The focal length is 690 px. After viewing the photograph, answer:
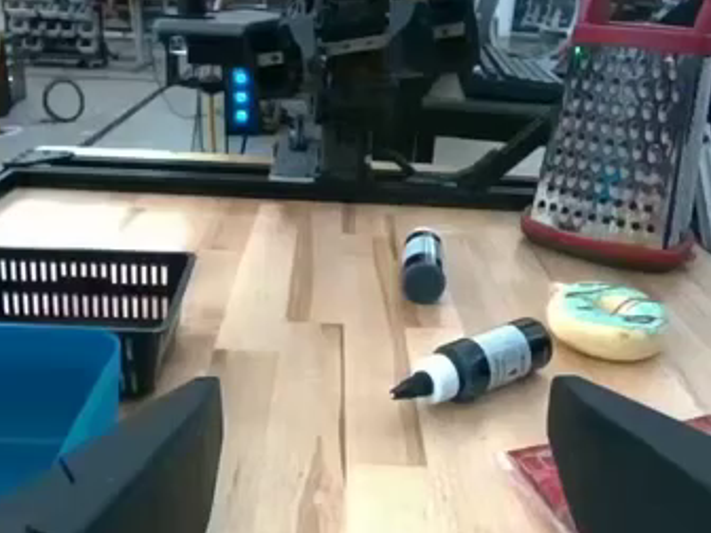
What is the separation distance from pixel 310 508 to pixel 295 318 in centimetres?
19.6

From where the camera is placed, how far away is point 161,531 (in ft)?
0.252

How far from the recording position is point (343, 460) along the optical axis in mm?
361

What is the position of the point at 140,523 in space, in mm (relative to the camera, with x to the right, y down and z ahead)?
(-23, 27, 70)

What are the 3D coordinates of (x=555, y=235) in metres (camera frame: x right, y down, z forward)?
(0.187, -0.028, 0.656)

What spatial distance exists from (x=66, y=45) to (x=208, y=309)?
5234 millimetres

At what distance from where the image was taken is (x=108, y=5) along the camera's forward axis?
504.4 centimetres

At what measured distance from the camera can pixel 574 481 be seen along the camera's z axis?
0.322ft

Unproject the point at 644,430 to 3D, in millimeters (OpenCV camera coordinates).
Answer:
(35, 20, 85)

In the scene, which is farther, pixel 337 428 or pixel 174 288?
pixel 174 288

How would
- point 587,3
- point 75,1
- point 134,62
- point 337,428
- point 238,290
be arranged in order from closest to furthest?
1. point 337,428
2. point 238,290
3. point 587,3
4. point 75,1
5. point 134,62

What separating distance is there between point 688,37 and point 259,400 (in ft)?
1.523

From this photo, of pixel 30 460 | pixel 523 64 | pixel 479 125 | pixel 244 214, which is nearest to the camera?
pixel 30 460

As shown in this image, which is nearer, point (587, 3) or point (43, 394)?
point (43, 394)

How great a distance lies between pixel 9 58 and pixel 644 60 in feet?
16.039

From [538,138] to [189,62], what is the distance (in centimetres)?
62.4

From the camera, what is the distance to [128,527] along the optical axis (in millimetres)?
67

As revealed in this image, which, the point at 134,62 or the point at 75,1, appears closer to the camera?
the point at 75,1

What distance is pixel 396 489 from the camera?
13.51 inches

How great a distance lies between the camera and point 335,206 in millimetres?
742

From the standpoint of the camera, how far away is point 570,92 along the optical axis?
63.2 centimetres

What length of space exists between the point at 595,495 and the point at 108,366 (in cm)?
25.8

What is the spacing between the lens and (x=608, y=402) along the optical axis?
0.094 metres
